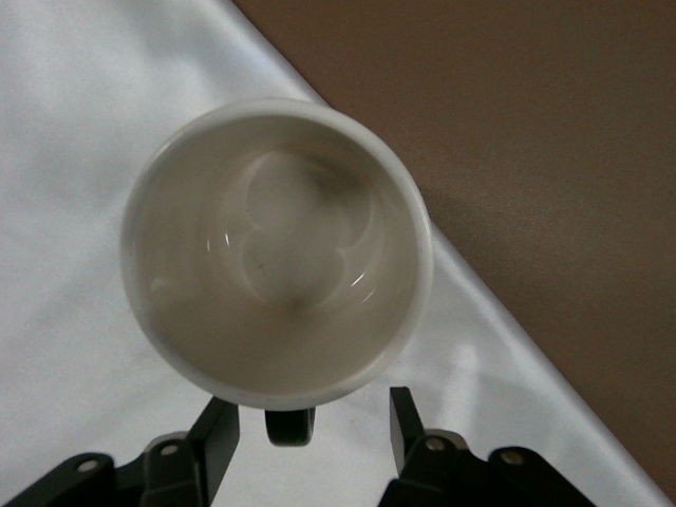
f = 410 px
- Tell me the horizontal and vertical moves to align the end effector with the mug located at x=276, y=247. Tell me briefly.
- 2.0 cm left and 5.9 cm up, roughly.
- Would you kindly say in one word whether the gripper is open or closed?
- Open
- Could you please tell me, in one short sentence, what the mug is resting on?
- The mug is on a shiny white surface that looks like cloth.
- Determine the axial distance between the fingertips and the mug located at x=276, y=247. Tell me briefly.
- 4.5 cm.
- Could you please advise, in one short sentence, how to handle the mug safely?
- Grip it gently but firmly and keep it upright, as it may be breakable.
